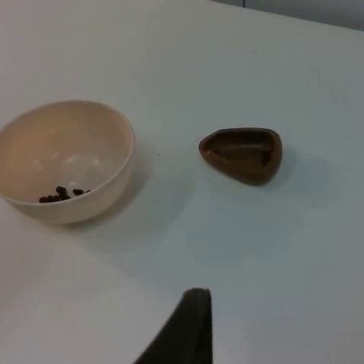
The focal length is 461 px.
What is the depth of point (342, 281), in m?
0.43
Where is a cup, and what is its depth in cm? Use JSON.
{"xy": [242, 154], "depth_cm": 52.5}
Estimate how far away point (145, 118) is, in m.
0.58
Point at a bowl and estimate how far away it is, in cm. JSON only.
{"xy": [64, 158], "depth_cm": 51.9}
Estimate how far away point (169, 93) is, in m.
0.62
